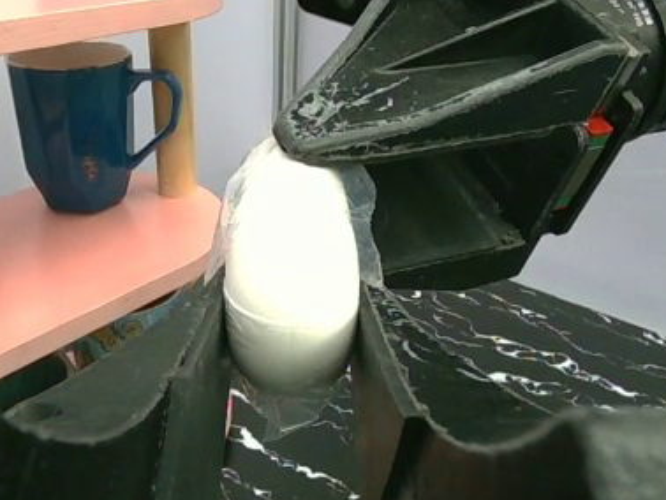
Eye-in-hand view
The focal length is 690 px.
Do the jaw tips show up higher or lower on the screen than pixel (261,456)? higher
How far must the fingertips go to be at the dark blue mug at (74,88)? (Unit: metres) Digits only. 0.338
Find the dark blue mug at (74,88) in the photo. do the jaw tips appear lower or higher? lower
